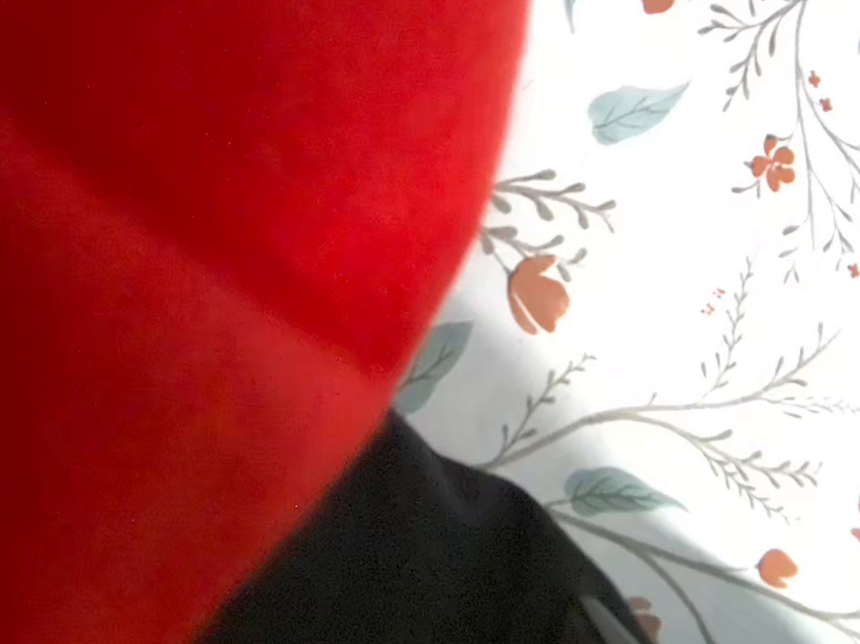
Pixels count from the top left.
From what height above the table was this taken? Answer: 0.130 m
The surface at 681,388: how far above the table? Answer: 0.000 m
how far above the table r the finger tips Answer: 0.034 m
